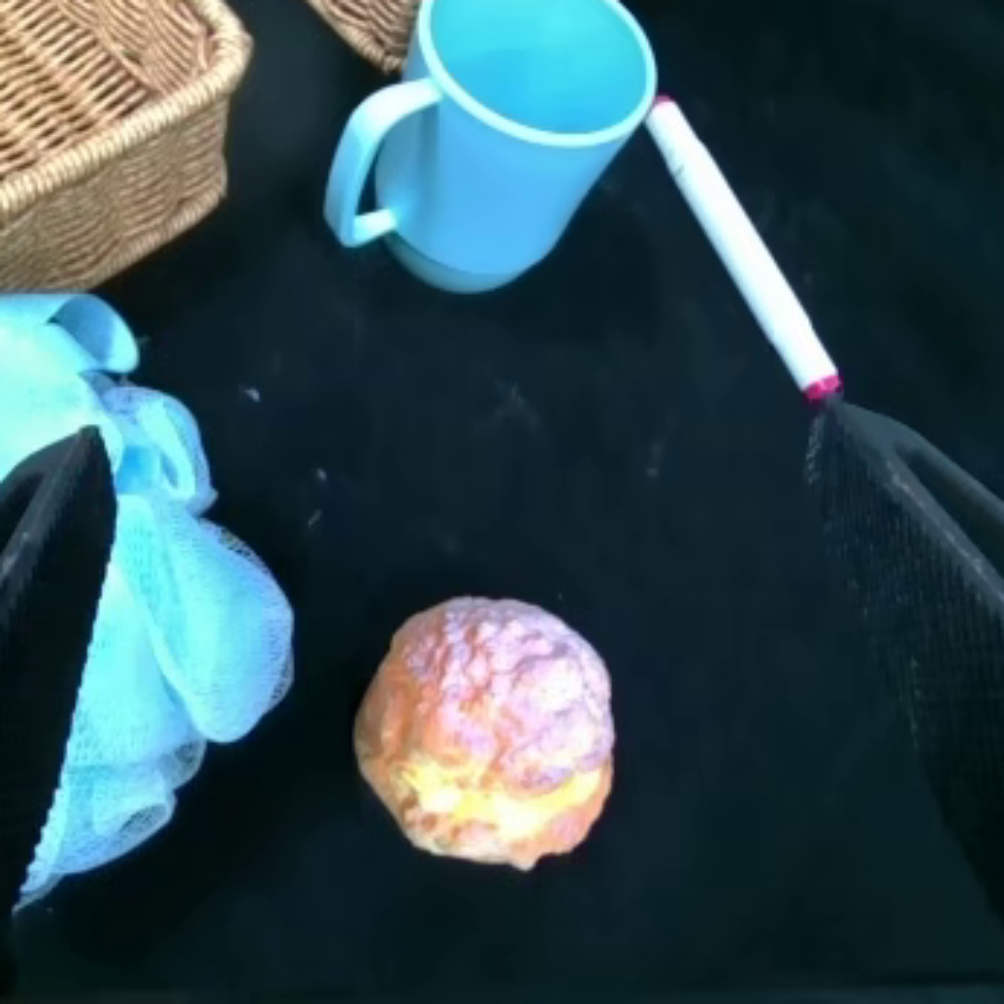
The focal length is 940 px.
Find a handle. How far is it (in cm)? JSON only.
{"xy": [411, 97], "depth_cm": 27.7}
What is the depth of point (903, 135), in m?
0.466
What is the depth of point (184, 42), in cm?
31.8
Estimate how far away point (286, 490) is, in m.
0.316
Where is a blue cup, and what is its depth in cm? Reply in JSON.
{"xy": [490, 141], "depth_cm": 28.2}
